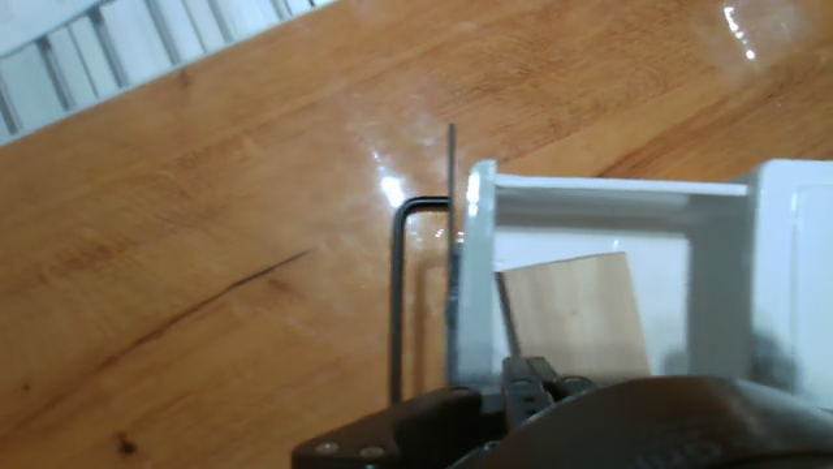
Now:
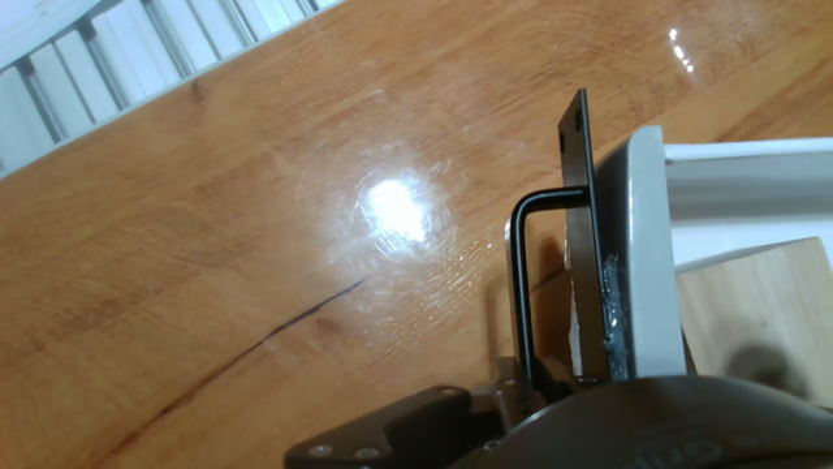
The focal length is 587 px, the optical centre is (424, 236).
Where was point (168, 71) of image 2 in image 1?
[162, 58]
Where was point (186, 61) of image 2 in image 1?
[178, 51]
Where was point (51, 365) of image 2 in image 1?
[50, 295]
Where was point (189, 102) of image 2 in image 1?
[176, 86]
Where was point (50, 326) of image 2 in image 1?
[51, 264]
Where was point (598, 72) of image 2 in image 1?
[525, 91]
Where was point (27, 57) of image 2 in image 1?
[46, 36]
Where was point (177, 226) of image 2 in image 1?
[160, 190]
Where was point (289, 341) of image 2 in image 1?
[244, 295]
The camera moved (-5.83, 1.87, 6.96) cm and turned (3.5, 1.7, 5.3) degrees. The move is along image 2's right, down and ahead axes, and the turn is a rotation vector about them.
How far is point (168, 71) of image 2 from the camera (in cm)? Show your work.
Same point in image 1: (162, 58)
Lens distortion: small
Corrected for the turn = (162, 58) rotated by (-3.5, -1.7, -5.3) degrees = (131, 120)
Shift in y = 120 - 71 = 49 px
Pixels from centre = 120 - 236 = -116 px
Depth = (focal length * move down - pixels from centre * move ahead) / shift = (587 * 1.87 - (-116) * 6.96) / 49 = (1097.69 - (-807.36)) / 49 = 1905.05 / 49 = 38.9 cm
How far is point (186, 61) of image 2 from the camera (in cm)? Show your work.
Same point in image 1: (178, 51)
Lens distortion: small
Corrected for the turn = (178, 51) rotated by (-3.5, -1.7, -5.3) degrees = (147, 112)
Shift in y = 112 - 61 = 51 px
Pixels from centre = 112 - 236 = -124 px
Depth = (focal length * move down - pixels from centre * move ahead) / shift = (587 * 1.87 - (-124) * 6.96) / 51 = (1097.69 - (-863.04)) / 51 = 1960.73 / 51 = 38.4 cm
